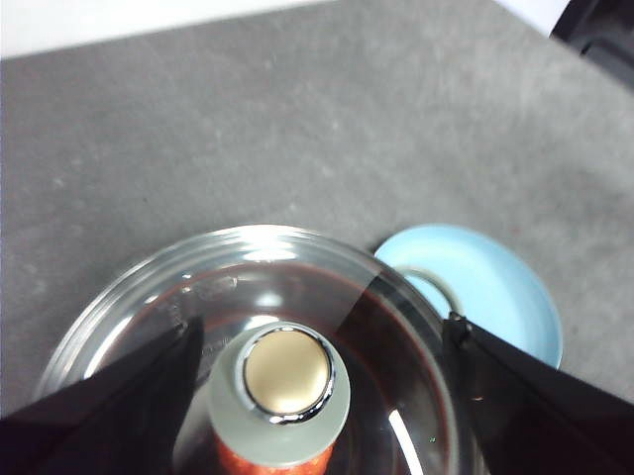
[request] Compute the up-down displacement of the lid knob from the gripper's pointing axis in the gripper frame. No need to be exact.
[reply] 58 mm down relative to the gripper axis.
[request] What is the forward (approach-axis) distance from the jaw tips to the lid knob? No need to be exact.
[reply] 51 mm along the approach axis.
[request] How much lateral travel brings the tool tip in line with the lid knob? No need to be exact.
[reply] Should be 17 mm left.
